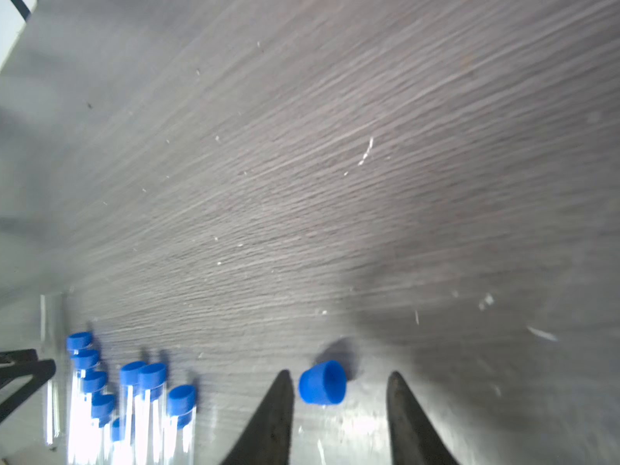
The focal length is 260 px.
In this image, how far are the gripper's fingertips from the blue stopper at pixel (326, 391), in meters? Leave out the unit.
0.024
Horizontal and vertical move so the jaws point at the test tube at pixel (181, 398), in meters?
left 0.106; down 0.072
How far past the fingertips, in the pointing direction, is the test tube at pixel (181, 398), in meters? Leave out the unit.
0.041
